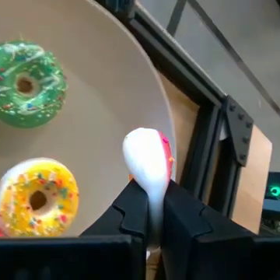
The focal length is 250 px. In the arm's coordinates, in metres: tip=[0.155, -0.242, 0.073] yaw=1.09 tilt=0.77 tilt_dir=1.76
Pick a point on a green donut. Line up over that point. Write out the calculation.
Green donut: at (22, 83)
Going straight down, the gripper lands at: (77, 176)
Offset right in the picture ≈ -0.036 m
Offset up in the picture ≈ 0.057 m
Picture right, in the arm's axes = (cos(yaw), sin(yaw)) = (cos(1.09), sin(1.09)) = (0.462, 0.887)
Picture up, in the arm's axes = (-sin(yaw), cos(yaw)) = (-0.887, 0.462)
Move = offset right * picture right + offset up * picture up = -0.036 * (0.462, 0.887) + 0.057 * (-0.887, 0.462) = (-0.067, -0.006) m
Goal = tip + move = (0.155, -0.242) + (-0.067, -0.006) = (0.088, -0.248) m
Distance to move = sqrt((-0.067)^2 + (-0.006)^2) = 0.067 m
Lined up already (within 0.02 m)? 0.067 >= 0.02, so no
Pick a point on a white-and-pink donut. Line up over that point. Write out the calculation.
White-and-pink donut: at (148, 160)
Going straight down, the gripper lands at: (77, 176)
Offset right in the picture ≈ -0.012 m (measured parallel to the ground, though from here the point appears right of the landing spot)
Offset up in the picture ≈ 0.010 m
Picture right, in the arm's axes = (cos(yaw), sin(yaw)) = (cos(1.09), sin(1.09)) = (0.462, 0.887)
Picture up, in the arm's axes = (-sin(yaw), cos(yaw)) = (-0.887, 0.462)
Move = offset right * picture right + offset up * picture up = -0.012 * (0.462, 0.887) + 0.010 * (-0.887, 0.462) = (-0.014, -0.006) m
Goal = tip + move = (0.155, -0.242) + (-0.014, -0.006) = (0.141, -0.248) m
Distance to move = sqrt((-0.014)^2 + (-0.006)^2) = 0.015 m
Lined up already (within 0.02 m)? 0.015 < 0.02, so yes
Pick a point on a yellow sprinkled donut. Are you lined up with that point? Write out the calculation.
Yellow sprinkled donut: at (37, 198)
Going straight down, the gripper lands at: (77, 176)
Offset right in the picture ≈ -0.025 m
Offset up in the picture ≈ -0.012 m
Picture right, in the arm's axes = (cos(yaw), sin(yaw)) = (cos(1.09), sin(1.09)) = (0.462, 0.887)
Picture up, in the arm's axes = (-sin(yaw), cos(yaw)) = (-0.887, 0.462)
Move = offset right * picture right + offset up * picture up = -0.025 * (0.462, 0.887) + (-0.012) * (-0.887, 0.462) = (-0.001, -0.028) m
Goal = tip + move = (0.155, -0.242) + (-0.001, -0.028) = (0.154, -0.270) m
Distance to move = sqrt((-0.001)^2 + (-0.028)^2) = 0.028 m
Lined up (within 0.02 m)? 0.028 >= 0.02, so no
